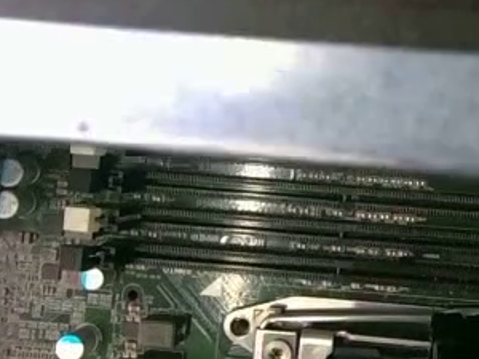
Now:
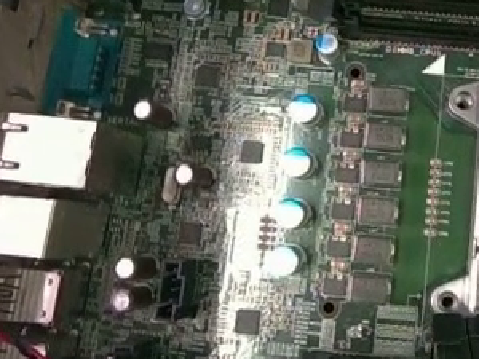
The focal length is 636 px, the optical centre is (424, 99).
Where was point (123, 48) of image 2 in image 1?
out of view
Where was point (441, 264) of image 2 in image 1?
out of view
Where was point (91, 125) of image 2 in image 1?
out of view
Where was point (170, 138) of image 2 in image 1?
out of view
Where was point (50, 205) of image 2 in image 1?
out of view
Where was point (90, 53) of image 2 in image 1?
out of view
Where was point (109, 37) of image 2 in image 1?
out of view
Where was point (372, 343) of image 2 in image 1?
out of view
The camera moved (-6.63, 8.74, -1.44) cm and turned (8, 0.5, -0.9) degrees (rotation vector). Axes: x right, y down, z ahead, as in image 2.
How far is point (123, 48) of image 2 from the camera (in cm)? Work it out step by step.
Same point in image 1: out of view, so can't triangulate
Depth: about 18.6 cm
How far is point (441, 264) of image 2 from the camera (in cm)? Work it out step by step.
Same point in image 1: out of view, so can't triangulate
Depth: about 17.4 cm
